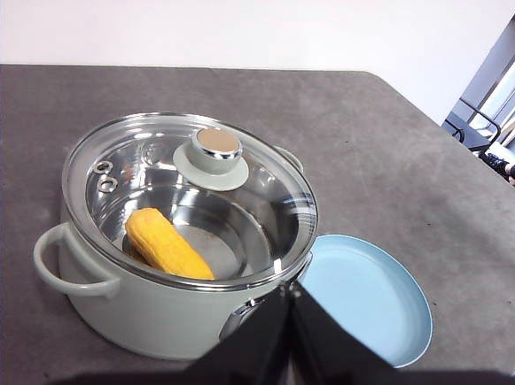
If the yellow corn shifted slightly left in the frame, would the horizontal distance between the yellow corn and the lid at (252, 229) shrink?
no

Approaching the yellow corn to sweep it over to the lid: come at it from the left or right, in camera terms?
left

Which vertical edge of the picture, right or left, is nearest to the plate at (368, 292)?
right

